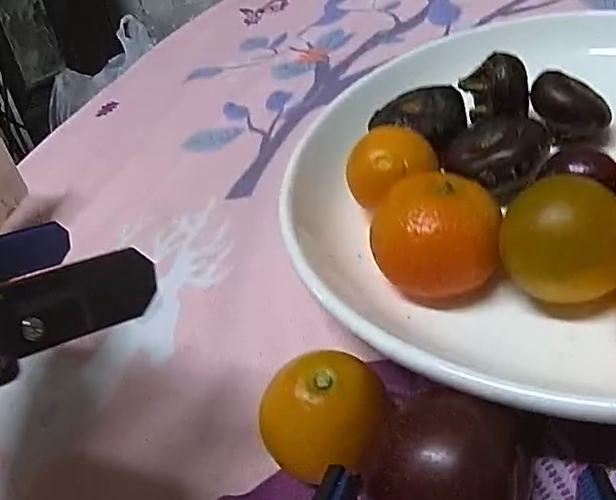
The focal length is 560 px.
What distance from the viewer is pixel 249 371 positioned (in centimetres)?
19.8

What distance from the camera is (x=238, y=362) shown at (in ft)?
0.667

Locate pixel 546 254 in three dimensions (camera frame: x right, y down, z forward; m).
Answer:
(0.064, 0.000, 0.144)

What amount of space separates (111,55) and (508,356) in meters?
1.608

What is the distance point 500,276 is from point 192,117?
298 millimetres

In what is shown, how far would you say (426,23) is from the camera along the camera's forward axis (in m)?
0.400

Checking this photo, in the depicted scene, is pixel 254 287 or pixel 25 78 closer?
pixel 254 287

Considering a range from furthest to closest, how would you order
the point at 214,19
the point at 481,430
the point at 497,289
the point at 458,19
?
the point at 214,19 > the point at 458,19 > the point at 497,289 > the point at 481,430

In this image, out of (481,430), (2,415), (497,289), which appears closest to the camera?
(481,430)

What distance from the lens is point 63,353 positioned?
25.8 centimetres

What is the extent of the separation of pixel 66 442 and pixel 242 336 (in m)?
0.090

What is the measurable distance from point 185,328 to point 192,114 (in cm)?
22.8

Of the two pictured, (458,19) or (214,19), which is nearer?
(458,19)

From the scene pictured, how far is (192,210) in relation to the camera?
304 mm

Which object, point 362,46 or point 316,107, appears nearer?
point 316,107

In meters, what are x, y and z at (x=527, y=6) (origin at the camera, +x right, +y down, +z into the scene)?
(0.151, -0.189, 0.373)

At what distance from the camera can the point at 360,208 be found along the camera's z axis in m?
0.223

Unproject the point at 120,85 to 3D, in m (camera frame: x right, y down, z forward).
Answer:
(-0.206, -0.175, 0.557)

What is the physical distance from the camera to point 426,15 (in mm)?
413

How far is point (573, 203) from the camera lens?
14.1 centimetres

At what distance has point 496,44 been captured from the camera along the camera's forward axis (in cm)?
28.0

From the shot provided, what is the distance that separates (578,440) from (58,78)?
54.65 inches
